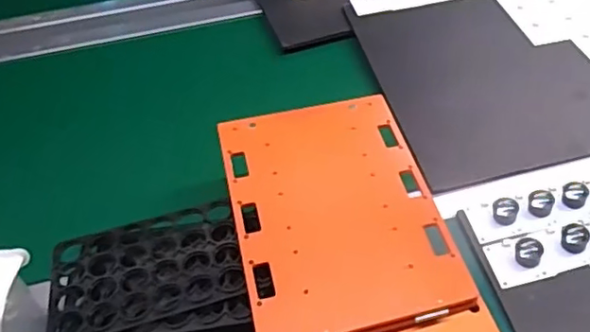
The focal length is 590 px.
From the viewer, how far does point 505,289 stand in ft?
1.496

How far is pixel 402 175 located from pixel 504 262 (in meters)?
0.112

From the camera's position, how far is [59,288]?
1.541 ft

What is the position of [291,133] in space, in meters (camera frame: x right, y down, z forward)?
(-0.002, -0.030, 0.538)

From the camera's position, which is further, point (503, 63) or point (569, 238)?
point (503, 63)

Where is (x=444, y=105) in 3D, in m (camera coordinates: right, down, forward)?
(0.169, -0.068, 0.645)

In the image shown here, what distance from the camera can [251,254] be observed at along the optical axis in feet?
1.479

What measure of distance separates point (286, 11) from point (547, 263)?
511 millimetres

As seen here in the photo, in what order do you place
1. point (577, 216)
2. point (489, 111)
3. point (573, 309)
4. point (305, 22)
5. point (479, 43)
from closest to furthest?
point (573, 309) → point (577, 216) → point (489, 111) → point (479, 43) → point (305, 22)

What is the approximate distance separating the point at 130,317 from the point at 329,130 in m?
0.227

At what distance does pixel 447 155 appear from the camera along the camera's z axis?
586 millimetres

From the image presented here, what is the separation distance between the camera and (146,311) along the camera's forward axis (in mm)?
446

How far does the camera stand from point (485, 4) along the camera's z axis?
2.474ft

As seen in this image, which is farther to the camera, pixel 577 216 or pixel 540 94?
pixel 540 94

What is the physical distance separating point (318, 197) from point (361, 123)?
3.64 inches

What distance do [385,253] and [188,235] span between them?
0.161 meters

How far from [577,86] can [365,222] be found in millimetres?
334

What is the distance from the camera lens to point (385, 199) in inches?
18.81

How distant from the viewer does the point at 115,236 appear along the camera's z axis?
0.498m

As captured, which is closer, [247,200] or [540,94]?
[247,200]

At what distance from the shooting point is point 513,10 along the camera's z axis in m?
0.732

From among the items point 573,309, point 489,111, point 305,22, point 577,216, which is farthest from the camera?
point 305,22

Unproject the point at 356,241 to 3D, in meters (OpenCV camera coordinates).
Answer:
(0.049, 0.059, 0.455)
